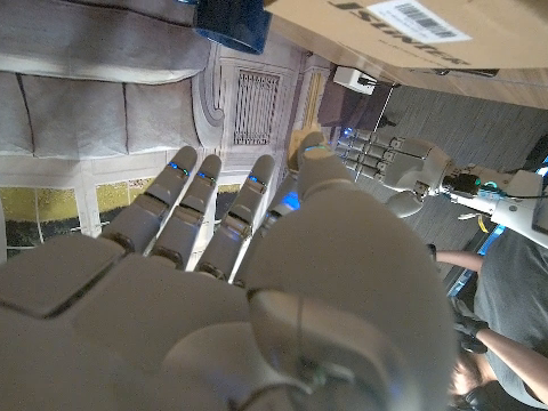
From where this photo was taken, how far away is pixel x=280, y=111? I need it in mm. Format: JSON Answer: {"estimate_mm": 820}
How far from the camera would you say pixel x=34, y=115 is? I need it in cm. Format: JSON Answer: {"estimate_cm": 46.1}
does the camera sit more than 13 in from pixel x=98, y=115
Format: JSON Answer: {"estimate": true}
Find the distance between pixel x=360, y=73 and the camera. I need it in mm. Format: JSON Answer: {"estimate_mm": 882}
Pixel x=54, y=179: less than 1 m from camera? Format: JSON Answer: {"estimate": true}
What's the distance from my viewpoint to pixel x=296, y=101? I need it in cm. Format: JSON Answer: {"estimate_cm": 85.0}
